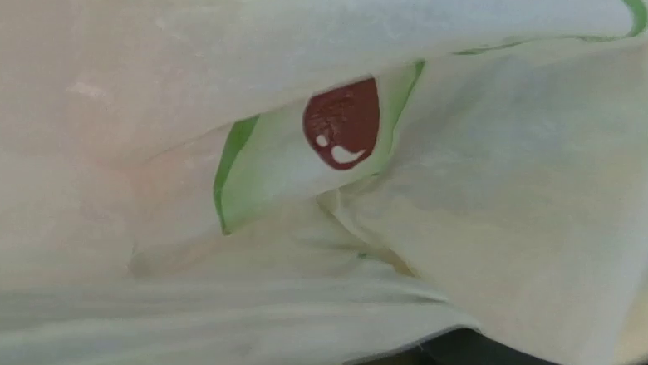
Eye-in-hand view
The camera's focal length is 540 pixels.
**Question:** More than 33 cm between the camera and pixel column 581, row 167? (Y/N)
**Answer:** N

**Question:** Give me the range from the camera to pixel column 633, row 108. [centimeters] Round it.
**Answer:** The camera is 20 cm from pixel column 633, row 108.

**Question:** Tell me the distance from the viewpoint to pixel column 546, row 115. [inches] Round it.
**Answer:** It's about 8 in away.

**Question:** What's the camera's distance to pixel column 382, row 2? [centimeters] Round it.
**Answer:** Close to 17 cm.

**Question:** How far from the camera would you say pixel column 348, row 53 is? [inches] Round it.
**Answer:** I'd estimate 7 in.

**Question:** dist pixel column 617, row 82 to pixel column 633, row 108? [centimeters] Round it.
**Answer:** About 1 cm apart.

